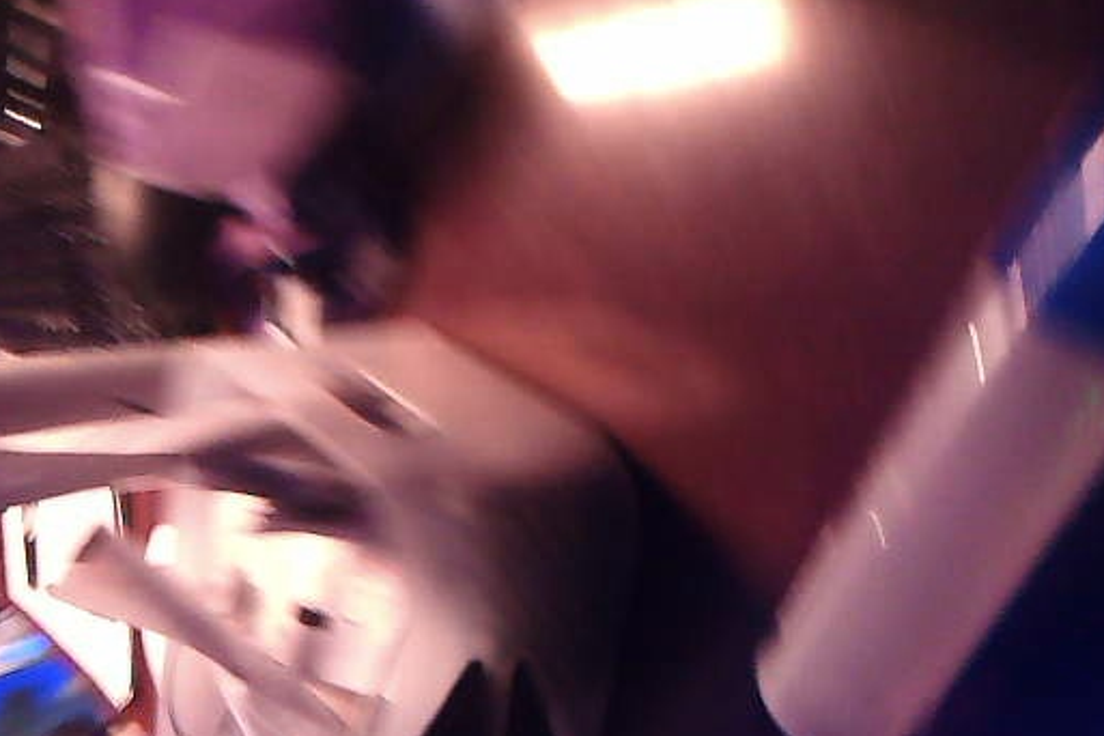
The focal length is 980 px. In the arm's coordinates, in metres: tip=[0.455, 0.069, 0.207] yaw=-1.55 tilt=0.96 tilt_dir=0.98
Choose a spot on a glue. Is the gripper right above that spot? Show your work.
Glue: at (963, 539)
Spot straight below the gripper: (1076, 490)
Offset right in the picture ≈ -0.017 m
Offset up in the picture ≈ -0.012 m
Picture right, in the arm's axes = (cos(yaw), sin(yaw)) = (cos(-1.55), sin(-1.55)) = (0.021, -1.000)
Picture up, in the arm's axes = (-sin(yaw), cos(yaw)) = (1.000, 0.021)
Move = offset right · picture right + offset up · picture up = -0.017 · (0.021, -1.000) + (-0.012) · (1.000, 0.021) = (-0.012, 0.017) m
Goal = tip + move = (0.455, 0.069) + (-0.012, 0.017) = (0.443, 0.086) m
Distance to move = √((-0.012)² + 0.017²) = 0.021 m
Lined up (within 0.02 m)? 0.021 ≥ 0.02, so no
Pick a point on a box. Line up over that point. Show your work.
Box: at (532, 519)
Spot straight below the gripper: (1076, 490)
Offset right in the picture ≈ -0.135 m
Offset up in the picture ≈ -0.034 m
Picture right, in the arm's axes = (cos(yaw), sin(yaw)) = (cos(-1.55), sin(-1.55)) = (0.021, -1.000)
Picture up, in the arm's axes = (-sin(yaw), cos(yaw)) = (1.000, 0.021)
Move = offset right · picture right + offset up · picture up = -0.135 · (0.021, -1.000) + (-0.034) · (1.000, 0.021) = (-0.037, 0.134) m
Goal = tip + move = (0.455, 0.069) + (-0.037, 0.134) = (0.418, 0.203) m
Distance to move = √((-0.037)² + 0.134²) = 0.139 m
Lined up before moving (within 0.02 m)? 0.139 ≥ 0.02, so no
